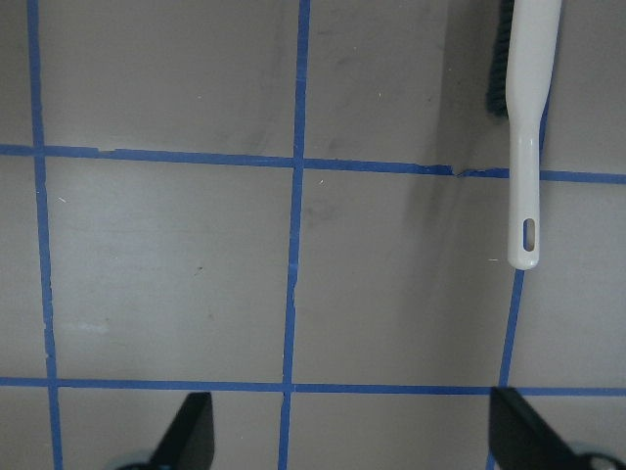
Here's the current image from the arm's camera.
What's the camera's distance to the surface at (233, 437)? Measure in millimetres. Close to 496 mm.
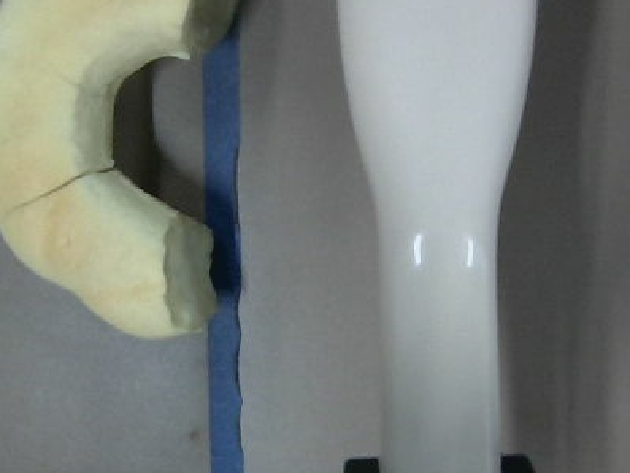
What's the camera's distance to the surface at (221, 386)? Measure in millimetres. Close to 217 mm.
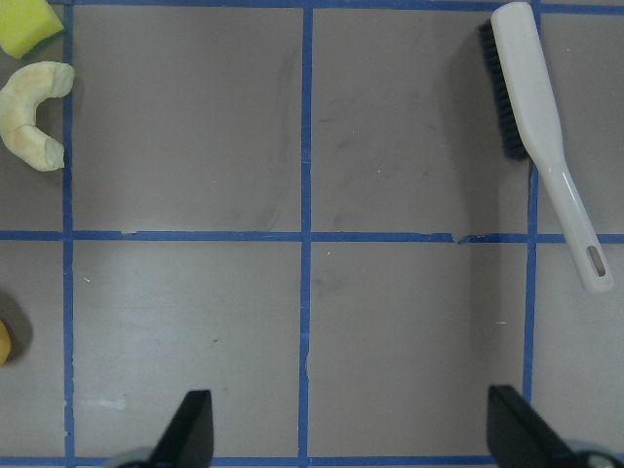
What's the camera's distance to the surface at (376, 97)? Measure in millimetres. Close to 463 mm.
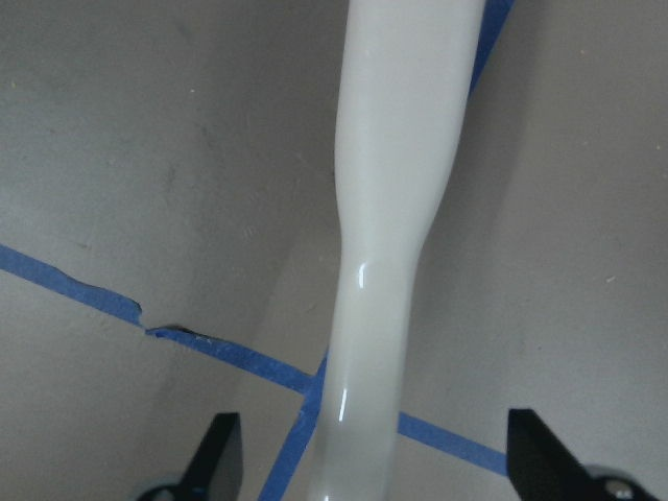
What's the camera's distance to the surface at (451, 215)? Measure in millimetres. Close to 199 mm.
